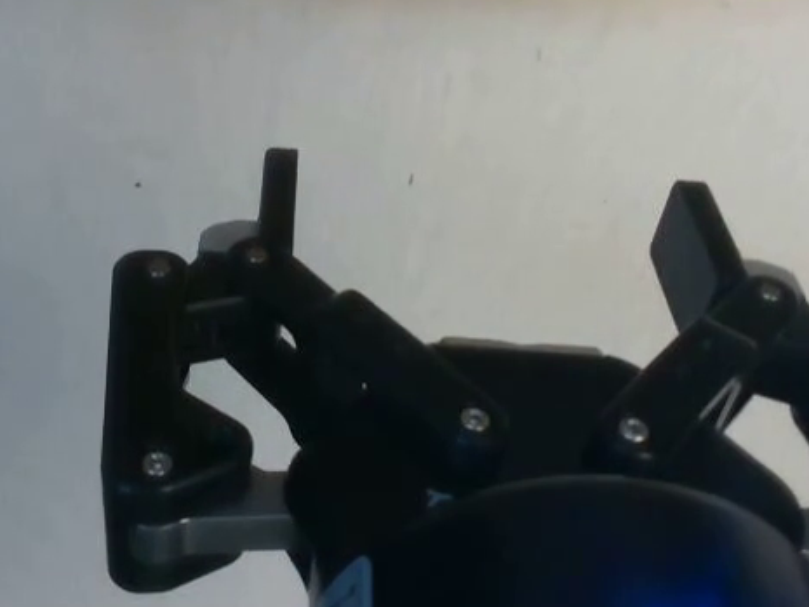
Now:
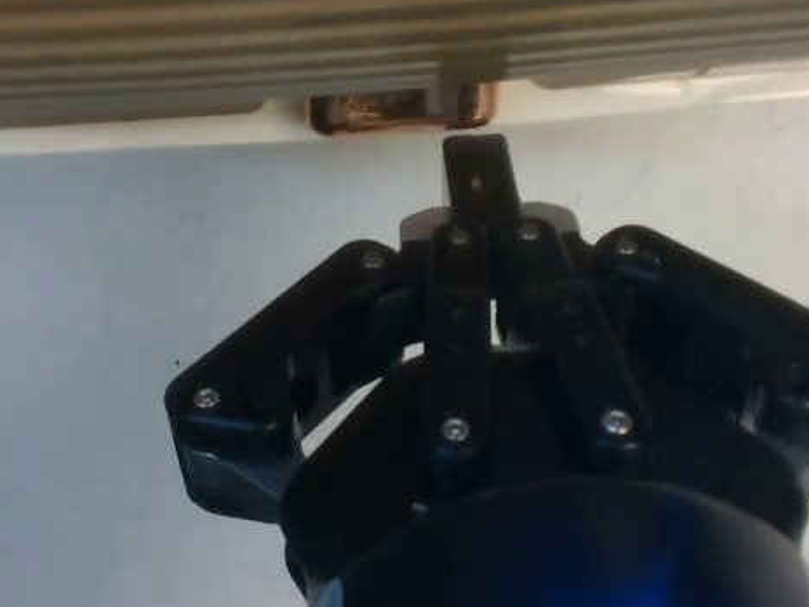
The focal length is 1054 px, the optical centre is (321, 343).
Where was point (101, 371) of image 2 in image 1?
[61, 187]
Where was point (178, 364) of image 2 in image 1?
[140, 186]
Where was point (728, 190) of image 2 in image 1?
[674, 62]
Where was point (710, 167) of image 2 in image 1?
[662, 39]
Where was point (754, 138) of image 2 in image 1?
[704, 14]
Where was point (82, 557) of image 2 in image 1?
[23, 374]
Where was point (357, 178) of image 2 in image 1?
[336, 13]
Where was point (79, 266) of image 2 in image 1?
[49, 76]
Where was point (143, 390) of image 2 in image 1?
[102, 210]
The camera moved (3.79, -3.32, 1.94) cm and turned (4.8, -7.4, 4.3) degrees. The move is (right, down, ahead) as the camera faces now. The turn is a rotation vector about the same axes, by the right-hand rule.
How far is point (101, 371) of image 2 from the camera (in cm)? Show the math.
Same point in image 1: (61, 187)
Lens distortion: small
With the camera's turn undone = (61, 187) rotated by (-4.8, 7.4, -4.3) degrees = (196, 293)
Parallax in x = 196 - 101 = 95 px
Pixels from centre = 196 - 321 = -125 px
Depth = (focal length * move right - pixels from centre * move ahead) / parallax = (1054 * 3.79 - (-125) * 1.94) / 95 = (3994.66 - (-242.5)) / 95 = 4237.16 / 95 = 44.6 cm
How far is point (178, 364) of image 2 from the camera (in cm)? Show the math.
Same point in image 1: (140, 186)
Lens distortion: small
With the camera's turn undone = (140, 186) rotated by (-4.8, 7.4, -4.3) degrees = (271, 286)
Parallax in x = 271 - 178 = 93 px
Pixels from centre = 271 - 321 = -50 px
Depth = (focal length * move right - pixels from centre * move ahead) / parallax = (1054 * 3.79 - (-50) * 1.94) / 93 = (3994.66 - (-97)) / 93 = 4091.66 / 93 = 44.0 cm
